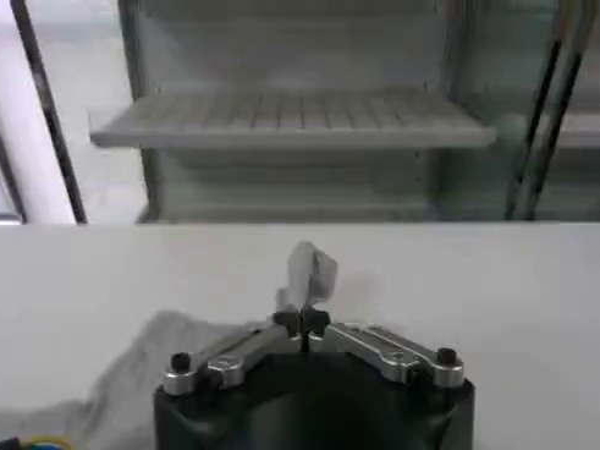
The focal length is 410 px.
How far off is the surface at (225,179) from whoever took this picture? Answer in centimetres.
132.5 centimetres.
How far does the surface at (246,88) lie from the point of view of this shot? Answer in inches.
Roughly 48.1 inches.
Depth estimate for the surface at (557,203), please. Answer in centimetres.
I'd say 132.9 centimetres.
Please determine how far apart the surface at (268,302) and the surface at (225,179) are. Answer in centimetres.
Estimated: 106.5 centimetres.
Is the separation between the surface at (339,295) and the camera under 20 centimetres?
nope
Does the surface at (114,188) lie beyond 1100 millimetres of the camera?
yep
